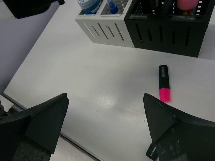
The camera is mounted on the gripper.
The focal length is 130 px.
forward reach from the fingertips to the blue cap at (x=112, y=6): 320 mm.
the pink cap at (x=164, y=94) offset left or right of the jaws: Right 144 mm.
side shift to align with the blue cap at (x=112, y=6): Right 10 mm.
axial distance tip to the pink cap at (x=164, y=94): 106 mm.
